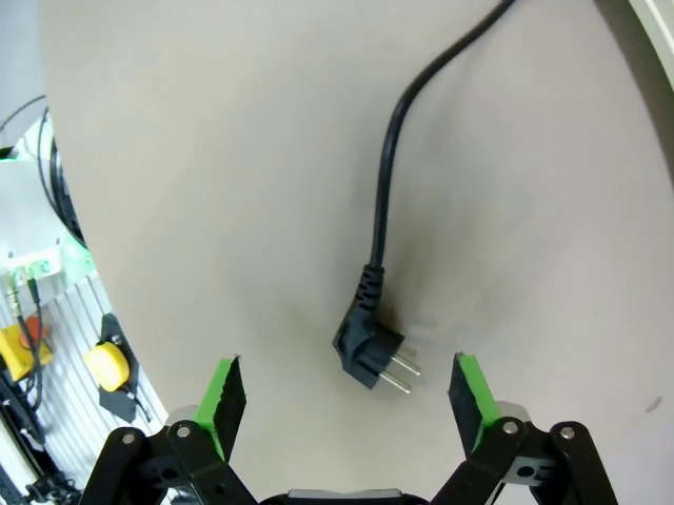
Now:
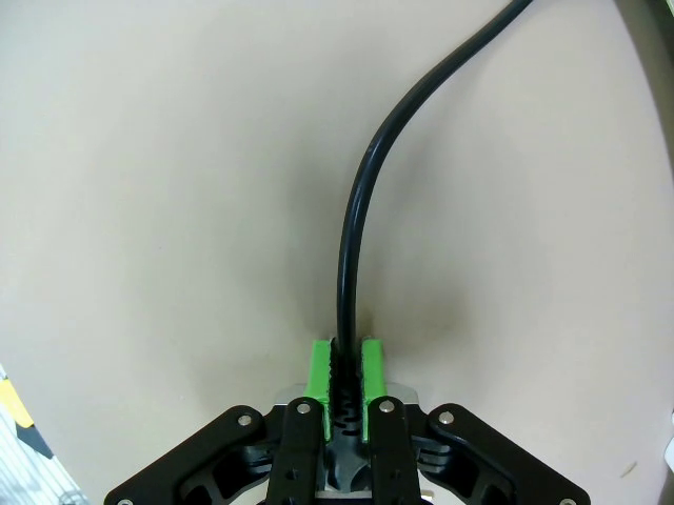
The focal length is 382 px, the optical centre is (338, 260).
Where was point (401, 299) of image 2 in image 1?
[436, 224]
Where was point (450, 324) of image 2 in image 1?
[474, 243]
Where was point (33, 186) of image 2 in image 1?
[158, 158]
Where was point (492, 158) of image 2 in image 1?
[494, 121]
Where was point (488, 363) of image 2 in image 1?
[507, 277]
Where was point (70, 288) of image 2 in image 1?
[187, 231]
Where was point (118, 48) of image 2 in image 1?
[224, 59]
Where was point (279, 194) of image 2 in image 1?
[347, 152]
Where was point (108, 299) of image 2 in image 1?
[220, 236]
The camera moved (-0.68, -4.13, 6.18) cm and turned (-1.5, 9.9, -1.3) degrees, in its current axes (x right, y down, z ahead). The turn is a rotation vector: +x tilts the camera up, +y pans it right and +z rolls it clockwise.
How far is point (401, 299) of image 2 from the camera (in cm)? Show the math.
Match in image 1: (436, 224)
Lens distortion: small
Without the rotation = (436, 224) rotated by (1.5, -9.9, 1.3) degrees = (369, 216)
Disparity in y = 216 − 299 = -83 px
Pixels from centre = 216 − 260 = -44 px
Depth = (focal length × move down − pixels from centre × move ahead) / disparity = (382 × (-4.13) − (-44) × 6.18) / (-83) = (-1577.66 − (-271.92)) / (-83) = -1305.74 / (-83) = 15.7 cm
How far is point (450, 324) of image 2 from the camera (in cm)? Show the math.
Match in image 1: (474, 243)
Lens distortion: small
Without the rotation = (474, 243) rotated by (1.5, -9.9, 1.3) degrees = (404, 236)
Disparity in y = 236 − 324 = -88 px
Pixels from centre = 236 − 260 = -24 px
Depth = (focal length × move down − pixels from centre × move ahead) / disparity = (382 × (-4.13) − (-24) × 6.18) / (-88) = (-1577.66 − (-148.32)) / (-88) = -1429.34 / (-88) = 16.2 cm
